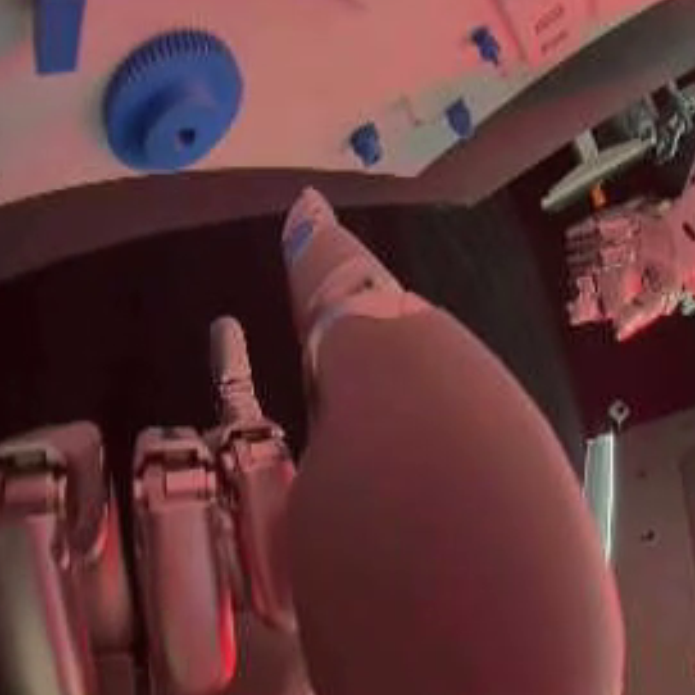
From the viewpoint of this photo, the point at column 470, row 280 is one hundred forty-two centimetres away.
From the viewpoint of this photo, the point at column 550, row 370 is one hundred eighty-nine centimetres away.
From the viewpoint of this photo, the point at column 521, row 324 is one hundred seventy-two centimetres away.
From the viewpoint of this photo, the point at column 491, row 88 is twenty-six centimetres away.
